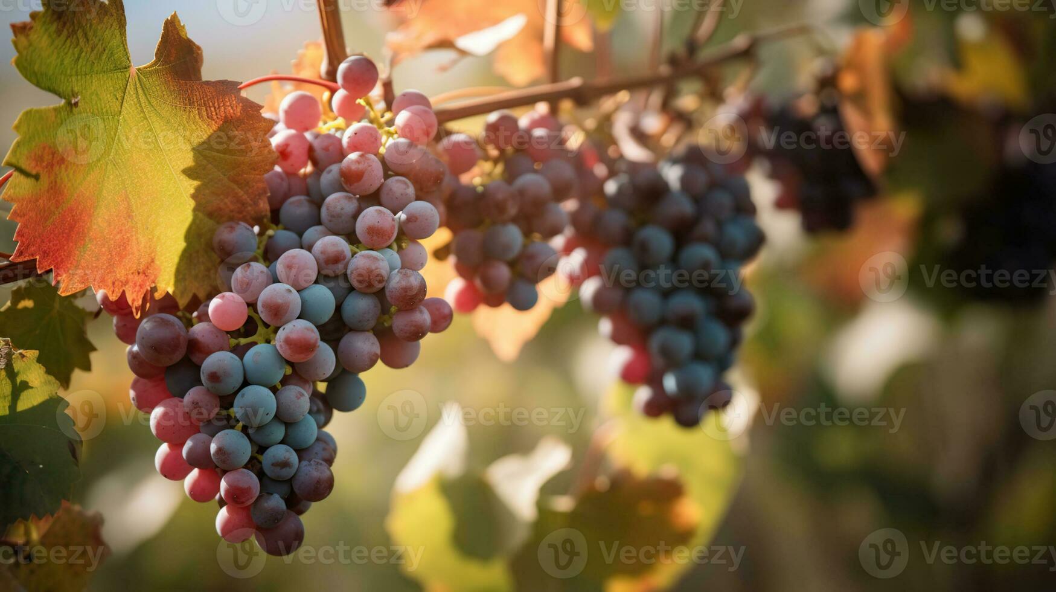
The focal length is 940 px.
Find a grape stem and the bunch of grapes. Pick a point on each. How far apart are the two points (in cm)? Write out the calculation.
Grape stem: pixel (617, 84), depth: about 48.9 cm
Bunch of grapes: pixel (296, 314), depth: about 32.1 cm
Difference across the image: about 17.0 cm
Depth difference = 48.9 - 32.1 = 16.8 cm
Straight-line distance = sqrt(difference across the image^2 + depth difference^2) = sqrt(17.0^2 + 16.8^2) = 23.9 cm
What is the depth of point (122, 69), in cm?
33.2
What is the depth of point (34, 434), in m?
0.35
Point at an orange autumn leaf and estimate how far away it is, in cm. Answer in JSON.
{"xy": [517, 322], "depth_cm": 48.6}
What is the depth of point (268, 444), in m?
0.32
